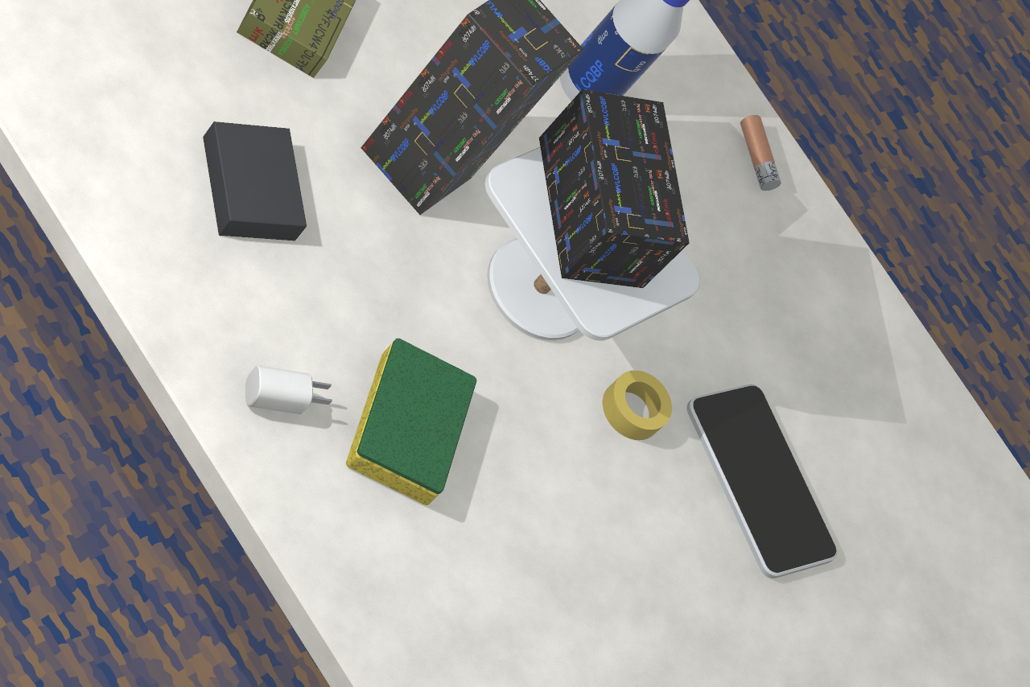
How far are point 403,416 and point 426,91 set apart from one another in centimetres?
25.2

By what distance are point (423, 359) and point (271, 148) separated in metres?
0.201

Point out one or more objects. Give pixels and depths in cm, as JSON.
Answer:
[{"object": "battery", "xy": [760, 153], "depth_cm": 239.6}]

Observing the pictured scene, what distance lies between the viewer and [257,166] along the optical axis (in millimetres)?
2133

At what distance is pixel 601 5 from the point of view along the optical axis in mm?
2415

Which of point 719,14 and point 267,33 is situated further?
point 719,14

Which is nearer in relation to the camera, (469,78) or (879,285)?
(469,78)

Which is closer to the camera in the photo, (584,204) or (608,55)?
(584,204)

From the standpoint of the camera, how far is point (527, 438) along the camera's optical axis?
2161 millimetres

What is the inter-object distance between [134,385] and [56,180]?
2.672ft

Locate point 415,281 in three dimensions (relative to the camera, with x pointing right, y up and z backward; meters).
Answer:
(-0.077, 0.048, -2.183)

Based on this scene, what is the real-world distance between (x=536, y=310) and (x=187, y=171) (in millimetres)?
296

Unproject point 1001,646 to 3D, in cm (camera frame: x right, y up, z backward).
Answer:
(39.4, -24.6, -228.4)

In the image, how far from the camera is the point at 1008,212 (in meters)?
3.588

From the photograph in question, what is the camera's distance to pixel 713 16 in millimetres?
3508

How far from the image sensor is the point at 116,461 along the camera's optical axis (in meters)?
2.818

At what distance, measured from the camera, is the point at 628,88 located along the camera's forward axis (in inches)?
91.75

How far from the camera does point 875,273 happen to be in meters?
2.415
